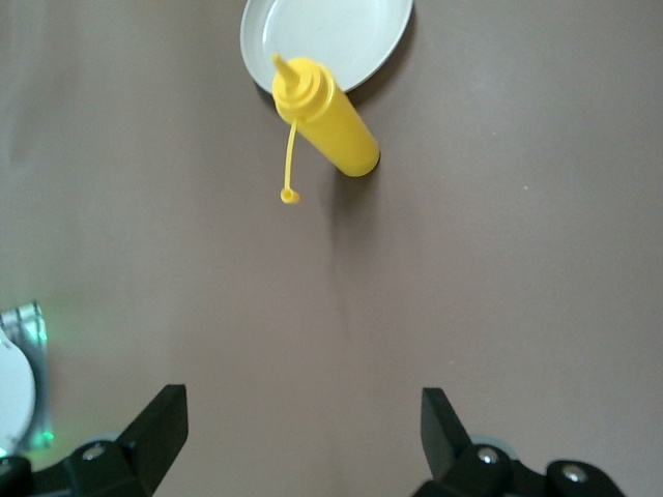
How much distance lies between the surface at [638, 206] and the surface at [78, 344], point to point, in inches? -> About 25.2 in.
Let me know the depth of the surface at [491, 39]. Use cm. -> About 37.7 cm.
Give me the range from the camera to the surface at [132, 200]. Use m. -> About 0.521 m.
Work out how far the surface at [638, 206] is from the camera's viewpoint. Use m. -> About 0.319 m.
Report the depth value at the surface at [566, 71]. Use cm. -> About 35.0 cm.
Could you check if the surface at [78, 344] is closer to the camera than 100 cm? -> Yep.
